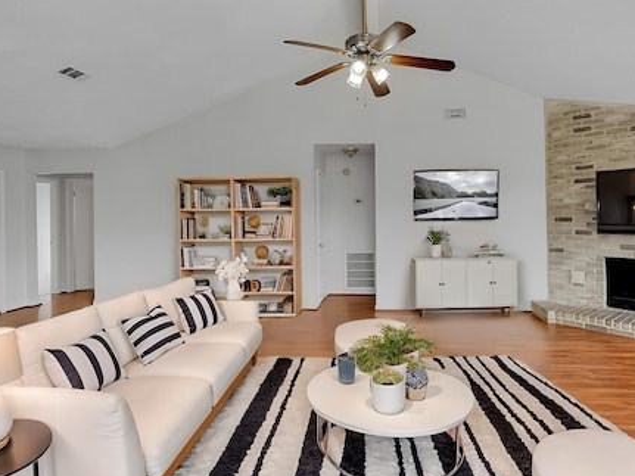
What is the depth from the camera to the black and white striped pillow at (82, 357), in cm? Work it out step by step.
Edge pixels: (48, 376), (116, 355)
True size parallel to the image plane ≈ 35.3 cm
Size in pixels = √((116 - 48)² + (376 - 355)²) = 71 px
Focal length ≈ 430 px
Depth = focal length · true size / size in pixels = 430 · 35.3 / 71 = 213.8 cm
